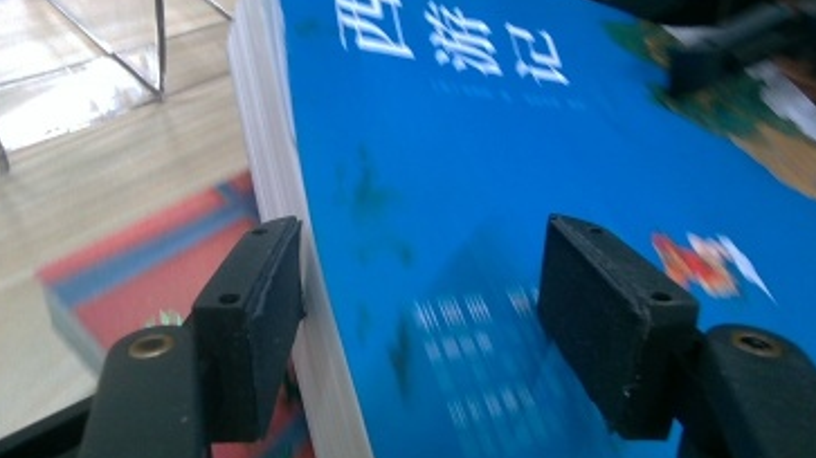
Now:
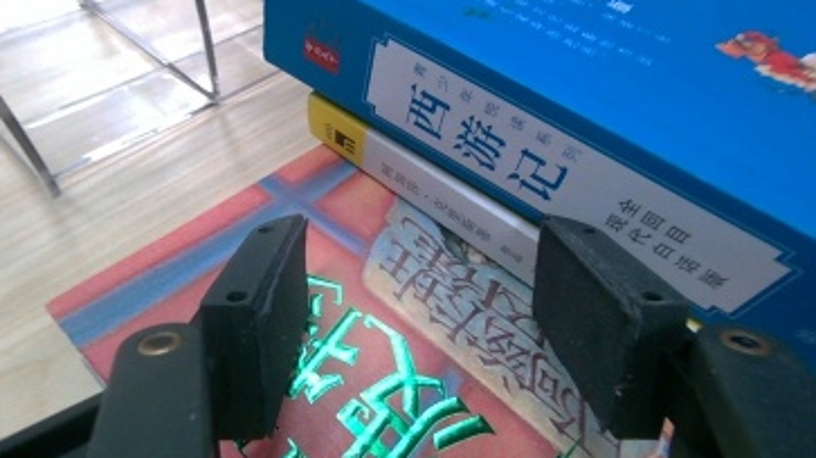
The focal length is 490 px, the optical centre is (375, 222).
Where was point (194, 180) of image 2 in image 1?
[137, 170]
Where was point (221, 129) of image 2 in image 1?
[163, 124]
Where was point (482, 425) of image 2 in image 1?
moved
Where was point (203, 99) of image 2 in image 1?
[147, 94]
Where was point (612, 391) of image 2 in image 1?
on the gripper
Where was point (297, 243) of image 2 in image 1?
on the gripper
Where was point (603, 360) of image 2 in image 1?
on the gripper
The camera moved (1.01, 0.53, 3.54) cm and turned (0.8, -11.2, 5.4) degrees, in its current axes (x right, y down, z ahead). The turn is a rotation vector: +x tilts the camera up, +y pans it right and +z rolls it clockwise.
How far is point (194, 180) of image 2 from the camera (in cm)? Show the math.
Match in image 1: (137, 170)
Lens distortion: small
Without the rotation = (137, 170) rotated by (-0.8, 11.2, -5.4) degrees = (243, 197)
Shift in x = 243 − 194 = 49 px
Pixels from centre = 243 − 375 = -132 px
Depth = (focal length × move right − pixels from centre × move ahead) / shift = (490 × 1.01 − (-132) × 3.54) / 49 = (494.9 − (-467.28)) / 49 = 962.18 / 49 = 19.6 cm
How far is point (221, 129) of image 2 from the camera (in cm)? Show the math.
Match in image 1: (163, 124)
Lens distortion: small
Without the rotation = (163, 124) rotated by (-0.8, 11.2, -5.4) degrees = (262, 152)
Shift in x = 262 − 221 = 41 px
Pixels from centre = 262 − 375 = -113 px
Depth = (focal length × move right − pixels from centre × move ahead) / shift = (490 × 1.01 − (-113) × 3.54) / 41 = (494.9 − (-400.02)) / 41 = 894.92 / 41 = 21.8 cm
